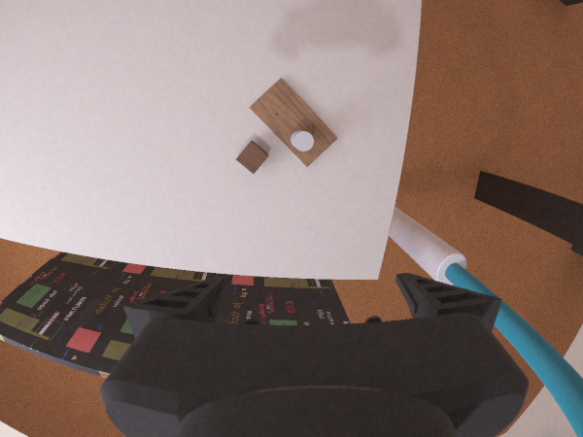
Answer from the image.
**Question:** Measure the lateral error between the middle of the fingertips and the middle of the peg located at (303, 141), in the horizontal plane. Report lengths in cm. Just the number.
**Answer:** 5.6

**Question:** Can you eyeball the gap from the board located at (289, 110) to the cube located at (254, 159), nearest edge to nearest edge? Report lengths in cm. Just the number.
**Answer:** 3.2

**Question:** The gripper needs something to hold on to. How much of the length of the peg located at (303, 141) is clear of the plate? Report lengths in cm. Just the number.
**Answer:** 5.8

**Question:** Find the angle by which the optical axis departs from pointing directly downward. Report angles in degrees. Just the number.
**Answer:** 20

